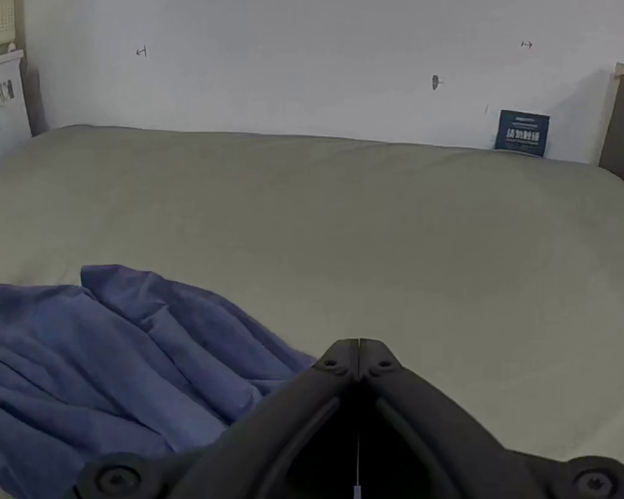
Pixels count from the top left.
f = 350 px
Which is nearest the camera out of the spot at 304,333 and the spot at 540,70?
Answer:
the spot at 304,333
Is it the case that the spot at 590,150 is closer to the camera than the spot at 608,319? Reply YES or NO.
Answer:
NO
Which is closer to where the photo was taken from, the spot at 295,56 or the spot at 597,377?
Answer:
the spot at 597,377
